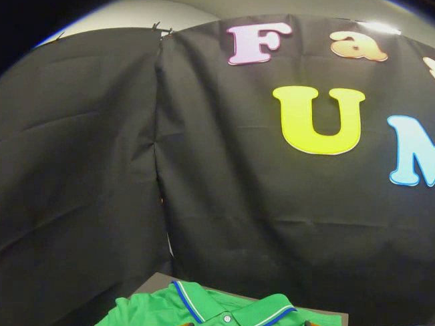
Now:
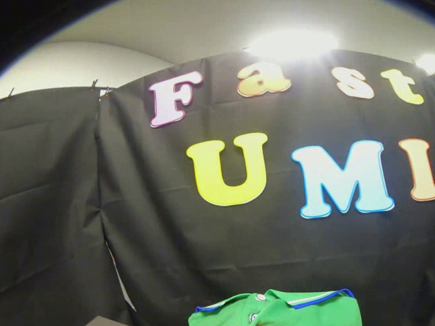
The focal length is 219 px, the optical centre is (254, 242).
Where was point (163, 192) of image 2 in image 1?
[239, 130]
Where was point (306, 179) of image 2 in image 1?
[400, 145]
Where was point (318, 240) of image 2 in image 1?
[400, 209]
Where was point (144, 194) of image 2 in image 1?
[215, 130]
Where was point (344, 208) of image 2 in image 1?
[430, 182]
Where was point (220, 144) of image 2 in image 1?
[313, 91]
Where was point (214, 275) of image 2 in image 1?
[284, 228]
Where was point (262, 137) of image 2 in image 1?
[360, 95]
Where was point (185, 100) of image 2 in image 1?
[272, 45]
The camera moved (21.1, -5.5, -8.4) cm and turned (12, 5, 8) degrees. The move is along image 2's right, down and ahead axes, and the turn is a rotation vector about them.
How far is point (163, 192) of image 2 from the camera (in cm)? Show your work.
Match in image 1: (239, 130)
Lens distortion: too large to triangulate
Estimated depth ~ 83.8 cm
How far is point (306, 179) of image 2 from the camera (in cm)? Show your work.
Match in image 1: (400, 145)
Lens distortion: too large to triangulate
Estimated depth ~ 76.1 cm
